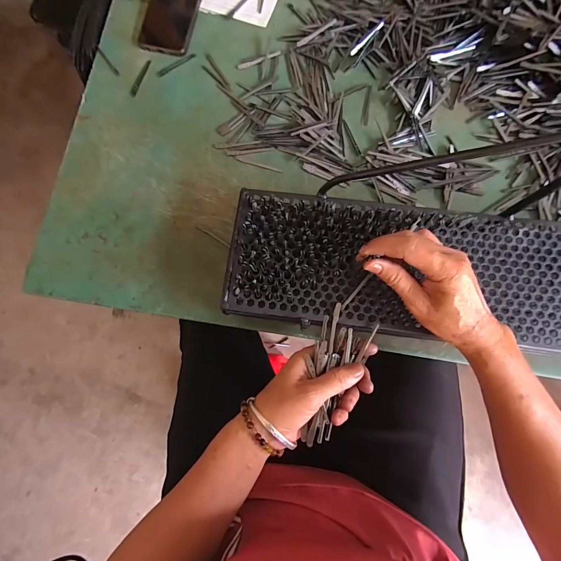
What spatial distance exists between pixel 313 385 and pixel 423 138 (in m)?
0.371

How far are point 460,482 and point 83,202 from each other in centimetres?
62.3

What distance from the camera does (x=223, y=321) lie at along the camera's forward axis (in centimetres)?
39.9

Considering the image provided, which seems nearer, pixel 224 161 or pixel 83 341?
pixel 224 161

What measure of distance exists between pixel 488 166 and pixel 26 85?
5.193 feet

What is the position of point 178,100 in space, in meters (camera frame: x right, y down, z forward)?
(-0.152, -0.267, 0.474)

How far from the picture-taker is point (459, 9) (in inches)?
18.29

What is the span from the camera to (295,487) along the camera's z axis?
0.338m

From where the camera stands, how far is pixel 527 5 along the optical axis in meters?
0.426

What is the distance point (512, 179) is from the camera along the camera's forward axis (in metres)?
0.432

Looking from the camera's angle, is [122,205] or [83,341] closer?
[122,205]

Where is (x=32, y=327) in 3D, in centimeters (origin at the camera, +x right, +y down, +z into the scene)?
(-79.3, 14.9, 101.9)

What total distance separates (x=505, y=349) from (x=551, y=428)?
0.227ft

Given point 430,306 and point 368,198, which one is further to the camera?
point 368,198

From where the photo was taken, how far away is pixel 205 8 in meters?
0.503

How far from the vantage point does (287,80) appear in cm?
47.3

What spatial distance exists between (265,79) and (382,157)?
212 mm

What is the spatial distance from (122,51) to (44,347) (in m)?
0.932

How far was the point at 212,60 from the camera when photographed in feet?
1.605

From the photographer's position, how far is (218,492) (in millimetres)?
285

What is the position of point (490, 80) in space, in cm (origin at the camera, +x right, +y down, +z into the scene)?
(29.9, -28.5, 45.3)

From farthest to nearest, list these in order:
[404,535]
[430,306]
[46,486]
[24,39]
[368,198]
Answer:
[24,39] → [46,486] → [368,198] → [404,535] → [430,306]

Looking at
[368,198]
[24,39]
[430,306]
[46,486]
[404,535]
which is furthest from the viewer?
[24,39]
